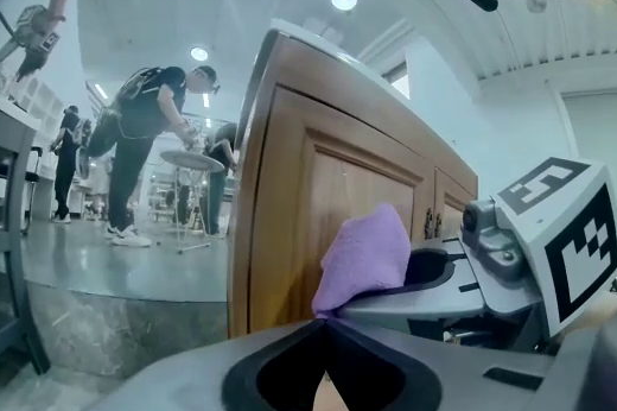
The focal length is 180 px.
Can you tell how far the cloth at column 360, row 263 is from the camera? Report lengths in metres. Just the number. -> 0.123
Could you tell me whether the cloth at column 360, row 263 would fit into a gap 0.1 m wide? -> Yes.
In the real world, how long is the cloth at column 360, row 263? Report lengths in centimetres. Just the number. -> 7.4
